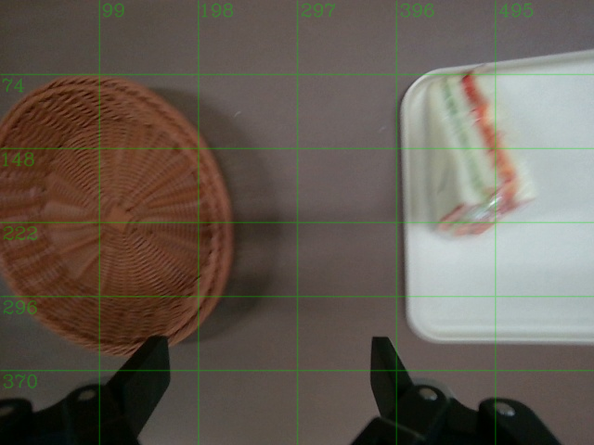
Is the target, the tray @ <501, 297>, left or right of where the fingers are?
From the hand's current position, the tray @ <501, 297> is to the right.
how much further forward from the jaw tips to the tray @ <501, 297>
For the fingertips to be even with the tray @ <501, 297>, the arm must advance 18.6 centimetres.
